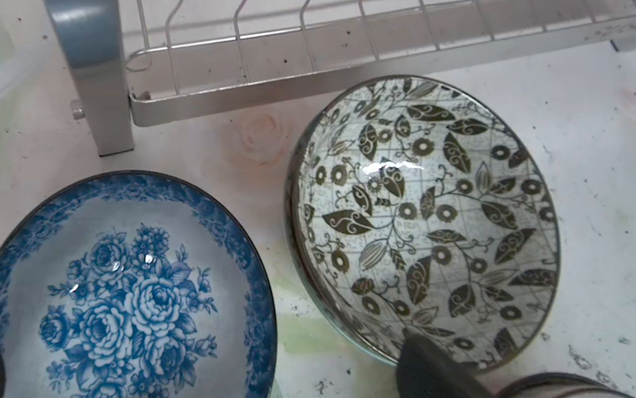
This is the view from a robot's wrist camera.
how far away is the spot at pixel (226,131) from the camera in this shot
Its depth is about 23.9 centimetres.
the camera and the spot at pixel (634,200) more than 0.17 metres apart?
Yes.
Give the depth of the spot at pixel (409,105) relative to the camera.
That's 22.1 centimetres.
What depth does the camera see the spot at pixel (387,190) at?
24.8 centimetres, roughly.
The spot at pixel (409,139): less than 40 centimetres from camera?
Yes.
